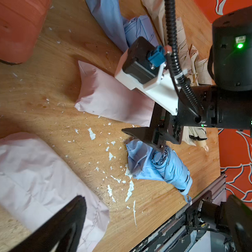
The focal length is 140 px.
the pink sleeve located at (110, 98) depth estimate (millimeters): 229
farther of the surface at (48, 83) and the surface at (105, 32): surface at (105, 32)
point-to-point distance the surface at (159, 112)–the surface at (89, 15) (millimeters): 214
